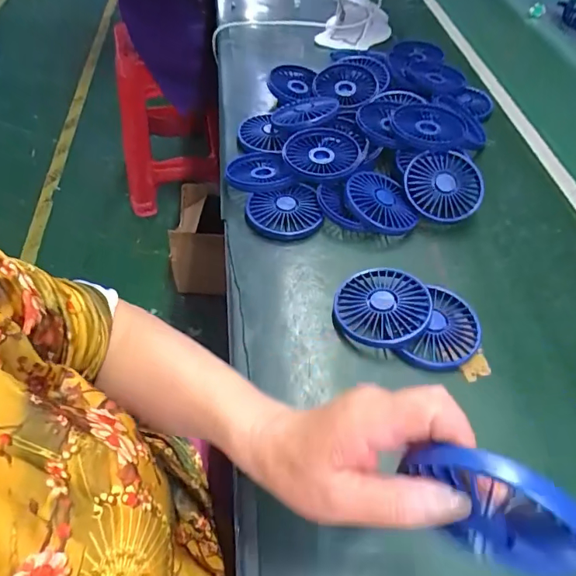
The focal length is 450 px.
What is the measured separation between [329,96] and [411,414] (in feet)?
1.616

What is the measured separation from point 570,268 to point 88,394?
0.483m

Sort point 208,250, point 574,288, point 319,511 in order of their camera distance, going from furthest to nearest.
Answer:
point 208,250 → point 574,288 → point 319,511

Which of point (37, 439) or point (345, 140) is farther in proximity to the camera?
point (345, 140)

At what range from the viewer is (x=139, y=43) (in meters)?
1.008

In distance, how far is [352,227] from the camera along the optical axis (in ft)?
1.595

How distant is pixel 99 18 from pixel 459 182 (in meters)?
1.692

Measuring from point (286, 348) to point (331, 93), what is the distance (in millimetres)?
372

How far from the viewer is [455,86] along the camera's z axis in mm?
686

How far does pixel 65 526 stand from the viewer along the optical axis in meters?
0.198

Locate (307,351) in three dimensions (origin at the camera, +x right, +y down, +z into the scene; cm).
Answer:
(1.7, 5.7, 40.2)

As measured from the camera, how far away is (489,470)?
0.190 meters

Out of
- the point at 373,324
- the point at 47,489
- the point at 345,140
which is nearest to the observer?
the point at 47,489

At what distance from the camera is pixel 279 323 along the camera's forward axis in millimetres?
421

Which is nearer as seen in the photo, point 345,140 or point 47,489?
point 47,489

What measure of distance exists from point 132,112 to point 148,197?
263 millimetres

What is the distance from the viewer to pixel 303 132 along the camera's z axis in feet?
1.775

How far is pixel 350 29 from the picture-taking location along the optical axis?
2.720 feet

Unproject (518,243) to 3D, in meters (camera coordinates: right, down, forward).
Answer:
(0.255, -0.049, 0.497)

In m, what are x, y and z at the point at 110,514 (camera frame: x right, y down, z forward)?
(-0.086, 0.109, 0.217)

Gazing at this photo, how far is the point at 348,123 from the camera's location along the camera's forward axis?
22.35 inches

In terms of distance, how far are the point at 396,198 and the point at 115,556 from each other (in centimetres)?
42.7

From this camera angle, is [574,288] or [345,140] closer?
[574,288]
